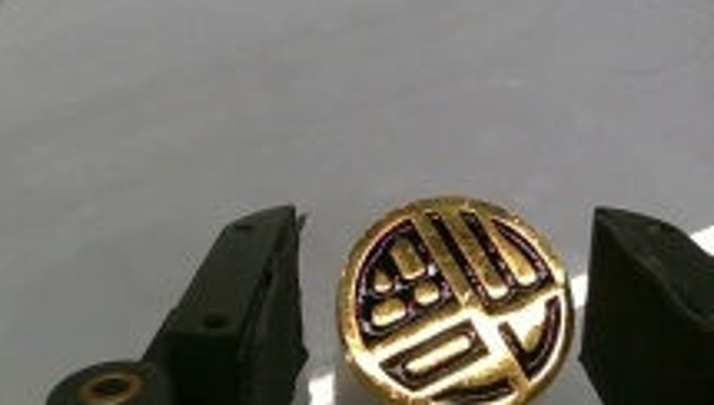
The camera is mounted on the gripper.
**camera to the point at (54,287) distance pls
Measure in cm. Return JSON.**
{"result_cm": 13.5}

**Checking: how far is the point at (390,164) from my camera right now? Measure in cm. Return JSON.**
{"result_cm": 15.0}

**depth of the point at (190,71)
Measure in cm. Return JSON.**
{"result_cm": 16.0}

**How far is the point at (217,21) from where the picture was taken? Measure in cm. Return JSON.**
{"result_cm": 16.7}

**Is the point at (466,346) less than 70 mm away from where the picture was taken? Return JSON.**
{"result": false}

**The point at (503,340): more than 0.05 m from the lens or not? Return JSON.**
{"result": true}

